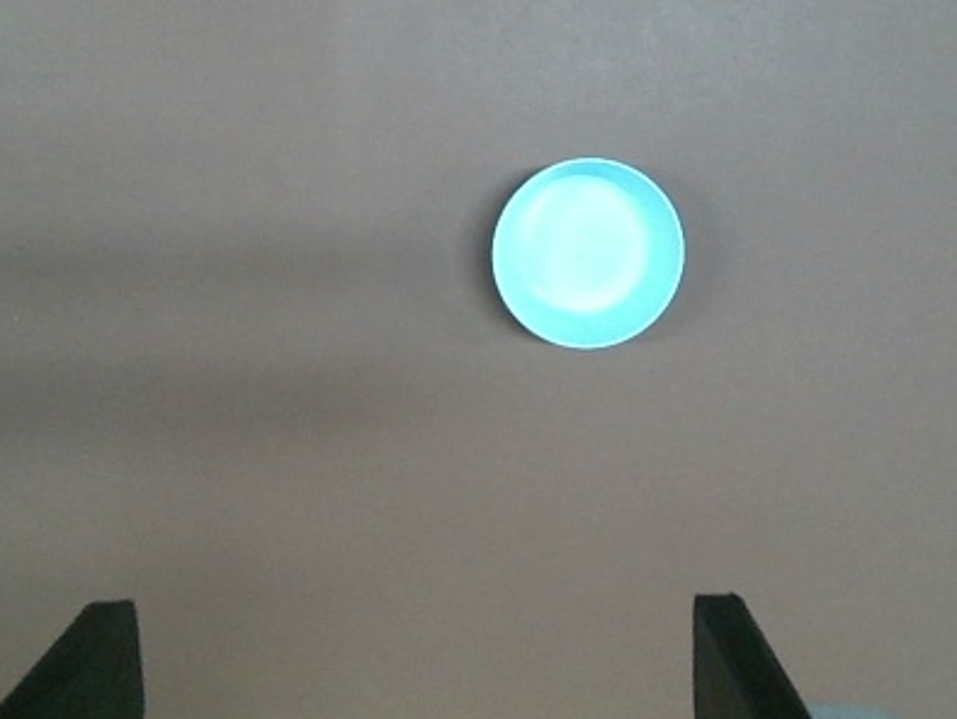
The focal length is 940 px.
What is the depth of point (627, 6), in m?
0.61
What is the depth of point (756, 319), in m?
0.65
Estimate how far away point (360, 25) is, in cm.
60.5
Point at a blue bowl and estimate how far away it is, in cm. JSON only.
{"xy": [589, 236], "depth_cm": 61.4}
